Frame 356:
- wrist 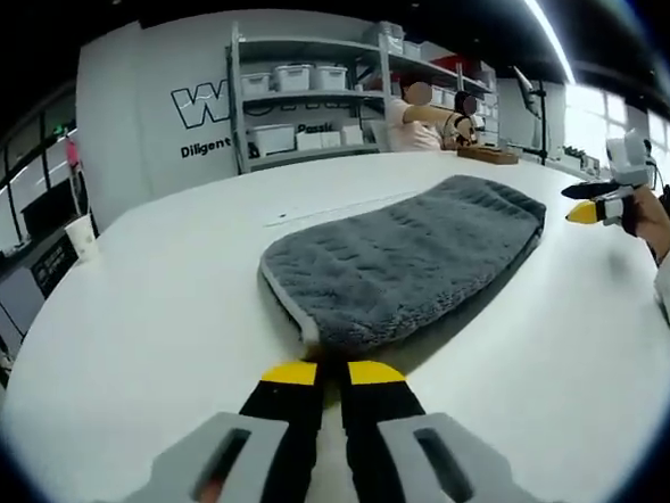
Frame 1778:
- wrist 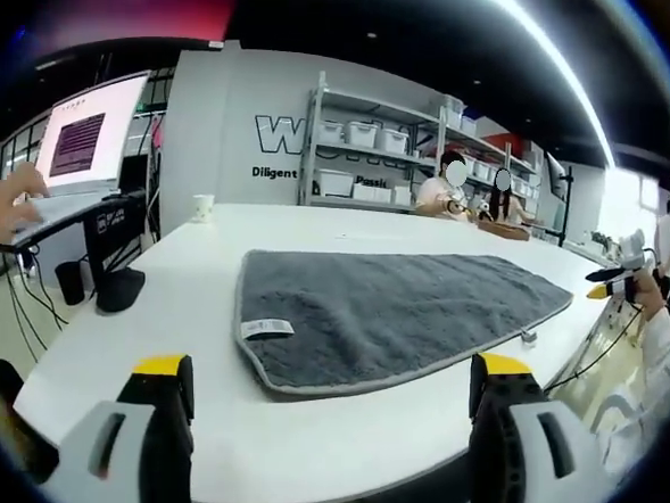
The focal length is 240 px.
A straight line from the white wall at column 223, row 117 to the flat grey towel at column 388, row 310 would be 278.4cm long.
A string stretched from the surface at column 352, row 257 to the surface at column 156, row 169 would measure 255.5cm.
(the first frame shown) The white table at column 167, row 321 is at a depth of 16.6cm.
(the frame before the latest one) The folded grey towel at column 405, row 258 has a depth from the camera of 18.4cm.
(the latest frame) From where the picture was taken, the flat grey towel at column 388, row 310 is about 30.1cm away.
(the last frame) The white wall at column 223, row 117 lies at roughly 218.4cm from the camera.
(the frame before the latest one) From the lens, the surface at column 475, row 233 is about 21.3cm away.
